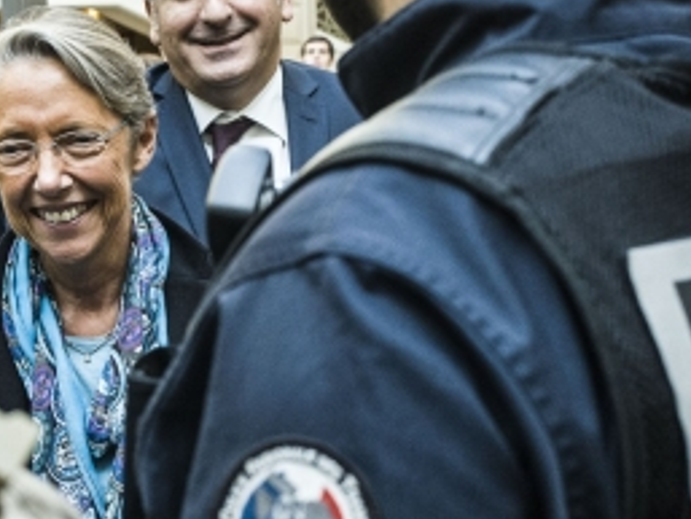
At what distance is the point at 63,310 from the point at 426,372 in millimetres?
2024

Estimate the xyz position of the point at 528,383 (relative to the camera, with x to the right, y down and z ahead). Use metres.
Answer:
(0.14, 0.10, 1.43)

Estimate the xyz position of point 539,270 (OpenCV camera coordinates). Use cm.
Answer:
(15, 1, 149)

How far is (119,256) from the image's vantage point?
3377mm

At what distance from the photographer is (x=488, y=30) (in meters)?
1.69

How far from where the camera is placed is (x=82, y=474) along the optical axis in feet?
10.1

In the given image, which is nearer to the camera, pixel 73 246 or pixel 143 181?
pixel 73 246

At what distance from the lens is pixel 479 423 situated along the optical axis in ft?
4.65

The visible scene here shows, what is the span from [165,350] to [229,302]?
0.26m

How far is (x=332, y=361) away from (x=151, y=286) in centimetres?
197

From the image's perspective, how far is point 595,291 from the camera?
1.48m

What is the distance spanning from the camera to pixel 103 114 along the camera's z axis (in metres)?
3.39

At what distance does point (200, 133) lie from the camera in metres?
4.56

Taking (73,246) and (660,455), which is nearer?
(660,455)

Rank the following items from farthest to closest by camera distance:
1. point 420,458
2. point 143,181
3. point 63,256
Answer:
point 143,181
point 63,256
point 420,458

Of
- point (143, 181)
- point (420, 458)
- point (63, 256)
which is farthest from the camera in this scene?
point (143, 181)

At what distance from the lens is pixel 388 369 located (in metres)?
1.42

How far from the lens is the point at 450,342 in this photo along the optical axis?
145 centimetres

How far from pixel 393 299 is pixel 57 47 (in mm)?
2020

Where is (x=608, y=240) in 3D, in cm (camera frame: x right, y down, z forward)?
(21, -2, 152)

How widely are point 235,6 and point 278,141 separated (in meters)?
0.36

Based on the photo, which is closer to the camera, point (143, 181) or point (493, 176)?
point (493, 176)

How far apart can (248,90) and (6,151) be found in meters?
1.30
